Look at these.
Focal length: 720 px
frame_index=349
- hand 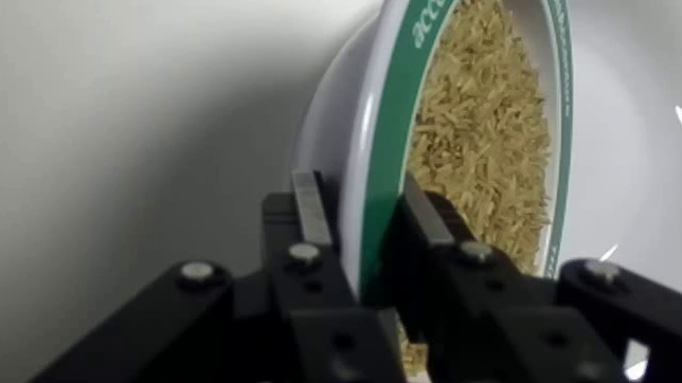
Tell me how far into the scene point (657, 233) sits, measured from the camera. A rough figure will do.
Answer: 39 cm.
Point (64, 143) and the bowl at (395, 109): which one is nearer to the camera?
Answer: The bowl at (395, 109).
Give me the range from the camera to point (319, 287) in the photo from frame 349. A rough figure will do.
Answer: 12 cm.
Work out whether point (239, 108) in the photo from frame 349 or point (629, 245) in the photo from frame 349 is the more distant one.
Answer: Point (629, 245) in the photo from frame 349.
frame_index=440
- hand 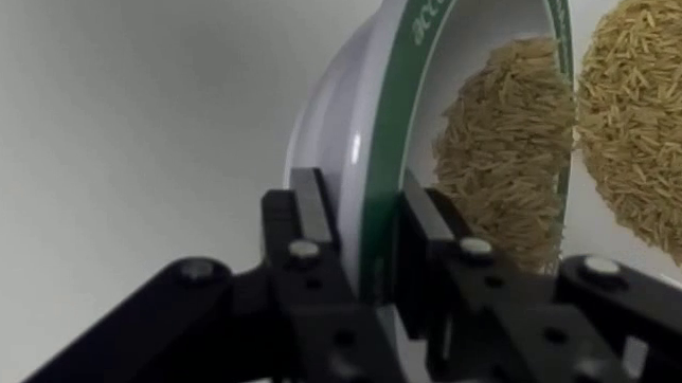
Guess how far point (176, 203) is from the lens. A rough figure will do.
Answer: 43 cm.
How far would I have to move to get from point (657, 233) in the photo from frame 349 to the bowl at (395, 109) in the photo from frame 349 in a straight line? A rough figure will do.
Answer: 28 cm.
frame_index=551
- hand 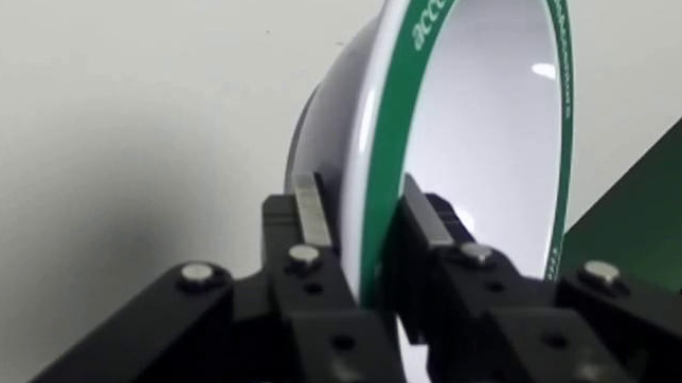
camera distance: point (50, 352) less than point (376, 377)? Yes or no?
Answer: No.
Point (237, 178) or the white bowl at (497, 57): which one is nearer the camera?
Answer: The white bowl at (497, 57).
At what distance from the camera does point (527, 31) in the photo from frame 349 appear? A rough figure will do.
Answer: 24 cm.
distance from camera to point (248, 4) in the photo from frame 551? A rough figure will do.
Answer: 53 cm.
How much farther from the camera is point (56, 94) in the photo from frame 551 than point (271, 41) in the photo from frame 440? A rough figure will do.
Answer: 10 cm.
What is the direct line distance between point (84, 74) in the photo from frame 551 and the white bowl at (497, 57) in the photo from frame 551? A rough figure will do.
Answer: 35 cm.
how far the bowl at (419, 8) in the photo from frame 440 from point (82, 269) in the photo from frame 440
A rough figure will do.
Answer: 38 cm.
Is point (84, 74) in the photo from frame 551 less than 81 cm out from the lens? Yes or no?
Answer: Yes.
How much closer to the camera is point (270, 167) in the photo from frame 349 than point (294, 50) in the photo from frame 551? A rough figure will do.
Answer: 22 cm.
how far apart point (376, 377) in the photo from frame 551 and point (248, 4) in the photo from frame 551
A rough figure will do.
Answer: 47 cm.
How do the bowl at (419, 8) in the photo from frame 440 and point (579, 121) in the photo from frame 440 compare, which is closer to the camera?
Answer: The bowl at (419, 8) in the photo from frame 440.
